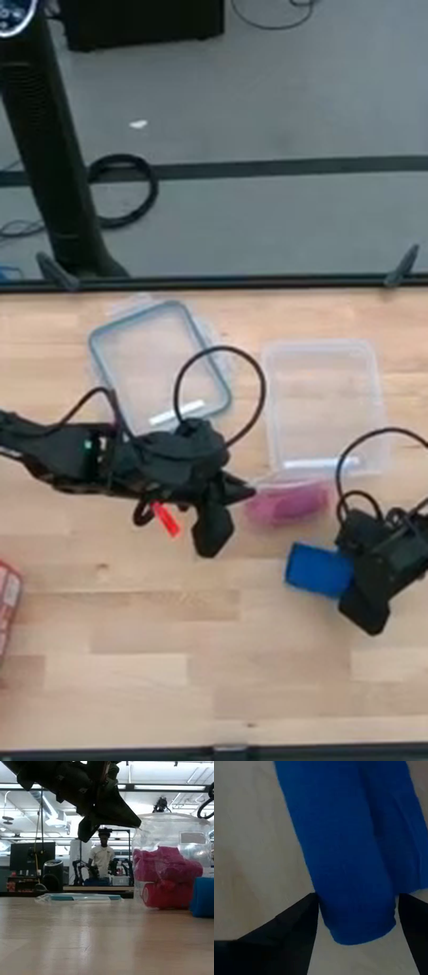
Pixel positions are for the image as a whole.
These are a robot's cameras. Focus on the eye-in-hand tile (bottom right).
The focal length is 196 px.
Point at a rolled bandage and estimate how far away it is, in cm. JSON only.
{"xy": [356, 921], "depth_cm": 9.6}
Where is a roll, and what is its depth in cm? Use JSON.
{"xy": [353, 867], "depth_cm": 9.3}
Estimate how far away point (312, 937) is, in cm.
9.1
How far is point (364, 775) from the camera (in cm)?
9.8
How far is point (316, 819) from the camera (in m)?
0.091
